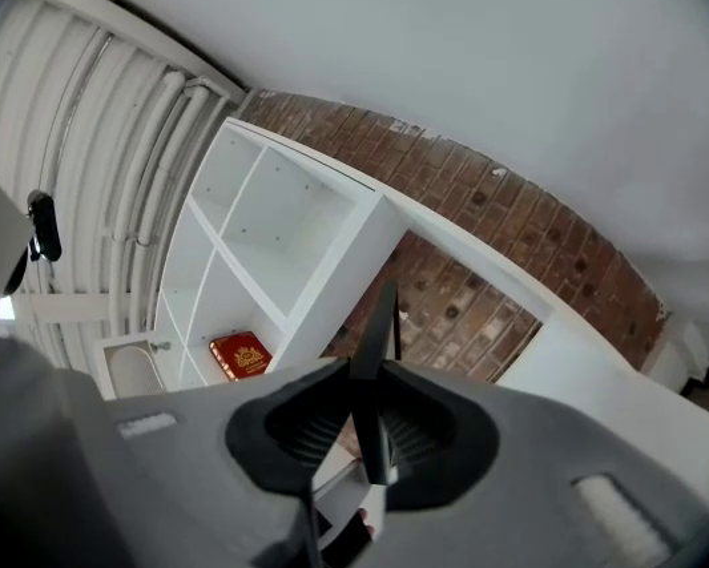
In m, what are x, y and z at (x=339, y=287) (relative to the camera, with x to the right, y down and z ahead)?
(-0.029, 0.008, 0.398)

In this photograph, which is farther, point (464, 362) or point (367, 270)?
point (464, 362)

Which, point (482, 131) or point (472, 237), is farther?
point (482, 131)

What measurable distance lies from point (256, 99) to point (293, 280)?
1251 mm

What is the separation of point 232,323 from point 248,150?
0.649 meters

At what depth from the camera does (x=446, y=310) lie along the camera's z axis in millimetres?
542

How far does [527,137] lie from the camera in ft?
0.957

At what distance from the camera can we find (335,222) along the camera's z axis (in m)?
0.593

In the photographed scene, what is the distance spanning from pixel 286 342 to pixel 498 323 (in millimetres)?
536

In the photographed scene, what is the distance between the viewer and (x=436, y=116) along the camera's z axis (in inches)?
16.91

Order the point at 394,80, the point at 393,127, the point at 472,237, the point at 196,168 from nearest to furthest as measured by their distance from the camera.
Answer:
the point at 472,237 < the point at 394,80 < the point at 393,127 < the point at 196,168

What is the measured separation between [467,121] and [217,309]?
92.2cm

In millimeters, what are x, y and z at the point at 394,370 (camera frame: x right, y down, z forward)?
(20, 44, 97)

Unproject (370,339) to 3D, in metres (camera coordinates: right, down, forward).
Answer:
(0.009, 0.034, 0.121)

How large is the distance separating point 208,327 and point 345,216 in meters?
0.598

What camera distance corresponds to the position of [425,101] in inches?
15.66

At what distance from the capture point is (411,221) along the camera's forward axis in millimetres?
374

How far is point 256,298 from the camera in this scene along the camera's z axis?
405 mm

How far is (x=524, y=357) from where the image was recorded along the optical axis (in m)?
0.397

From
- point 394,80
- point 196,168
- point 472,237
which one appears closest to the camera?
point 472,237

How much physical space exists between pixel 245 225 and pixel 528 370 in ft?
2.676

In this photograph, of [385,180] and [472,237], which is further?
[385,180]

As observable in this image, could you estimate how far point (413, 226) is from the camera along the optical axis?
16.82 inches
